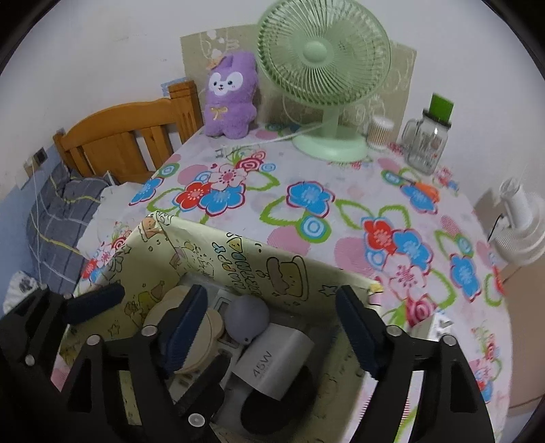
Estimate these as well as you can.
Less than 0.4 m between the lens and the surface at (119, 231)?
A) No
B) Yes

B

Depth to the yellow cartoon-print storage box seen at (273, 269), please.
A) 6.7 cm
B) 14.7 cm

B

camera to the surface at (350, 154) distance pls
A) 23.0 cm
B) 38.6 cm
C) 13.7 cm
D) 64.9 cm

B

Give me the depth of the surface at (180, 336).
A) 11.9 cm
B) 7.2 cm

B

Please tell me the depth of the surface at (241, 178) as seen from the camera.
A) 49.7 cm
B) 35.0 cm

B

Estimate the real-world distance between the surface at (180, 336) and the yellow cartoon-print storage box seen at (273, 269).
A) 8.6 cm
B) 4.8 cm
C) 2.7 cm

A

